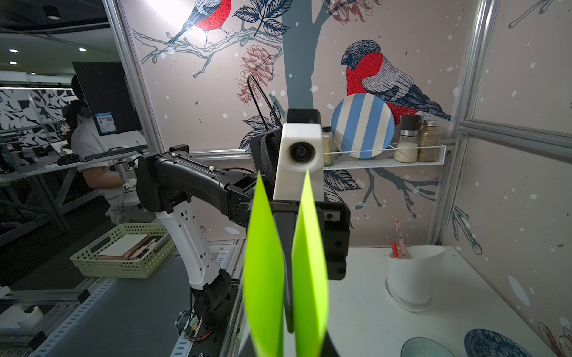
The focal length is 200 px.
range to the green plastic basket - 699 millimeters
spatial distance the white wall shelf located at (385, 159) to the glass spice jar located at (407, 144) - 73 millimeters
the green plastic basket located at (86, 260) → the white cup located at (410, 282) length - 1030 millimeters
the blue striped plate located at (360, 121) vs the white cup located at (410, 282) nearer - the white cup
